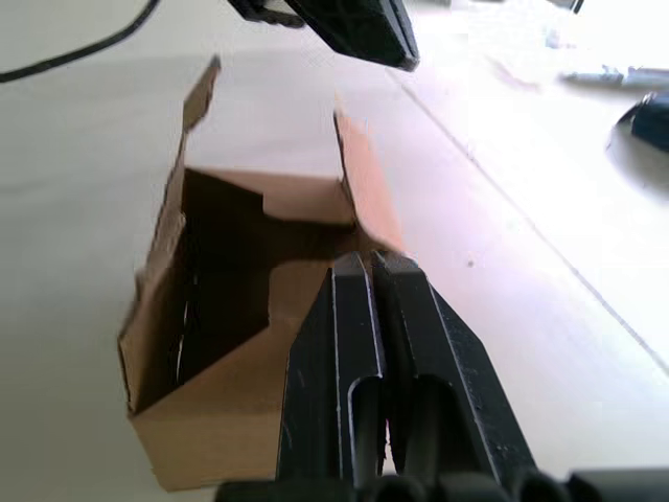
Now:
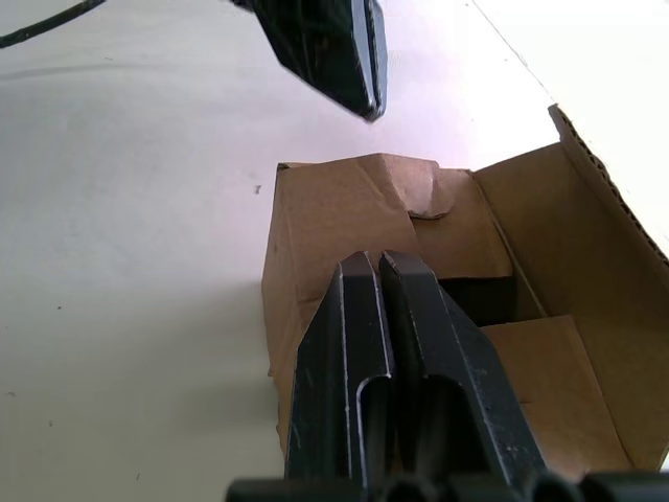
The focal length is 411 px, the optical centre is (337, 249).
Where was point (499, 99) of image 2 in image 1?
[389, 131]
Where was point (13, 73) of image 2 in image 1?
out of view
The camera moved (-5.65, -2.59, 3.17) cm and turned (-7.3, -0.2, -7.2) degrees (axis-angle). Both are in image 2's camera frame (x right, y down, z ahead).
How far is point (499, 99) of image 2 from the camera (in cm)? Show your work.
In image 1: (389, 131)
Lens distortion: small
Corrected for the turn = (389, 131) rotated by (7.3, 0.2, 7.2) degrees = (411, 80)
Parallax in x = 411 - 499 = -88 px
Pixels from centre = 411 - 337 = 74 px
Depth = (focal length × move right - pixels from centre × move ahead) / parallax = (411 × (-5.65) - 74 × 3.17) / (-88) = (-2322.15 - 234.58) / (-88) = -2556.73 / (-88) = 29.1 cm
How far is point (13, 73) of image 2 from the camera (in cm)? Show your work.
In image 1: out of view, so can't triangulate
Depth ≈ 21.2 cm
